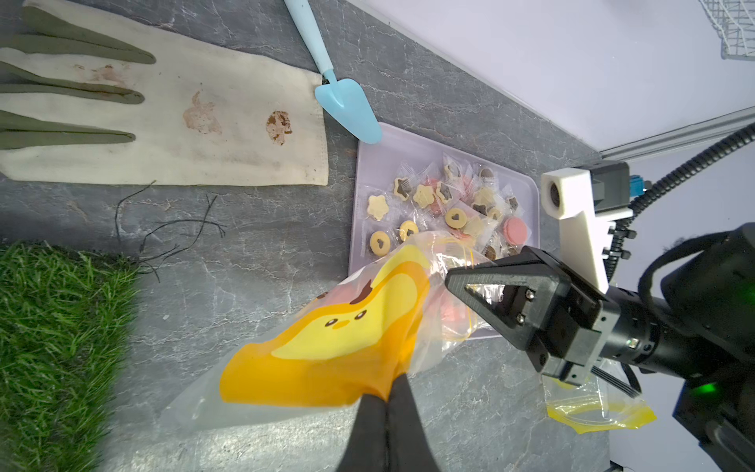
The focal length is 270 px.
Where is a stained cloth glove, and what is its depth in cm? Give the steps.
Location: (142, 104)
Opposite edges: (163, 184), (164, 31)
Size in pixels = √((164 − 163)² + (184 − 31)²) = 153 px
Real size ≈ 13.4 cm
Distance from the camera = focal length × real size ÷ size in pixels = 270 × 13.4 ÷ 153 = 23.6 cm
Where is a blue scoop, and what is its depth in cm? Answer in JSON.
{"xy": [342, 97], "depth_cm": 33.4}
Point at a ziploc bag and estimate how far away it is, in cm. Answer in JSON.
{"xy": [593, 407], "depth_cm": 44.2}
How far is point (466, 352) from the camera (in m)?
0.413
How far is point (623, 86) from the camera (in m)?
0.496
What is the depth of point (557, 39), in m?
0.416
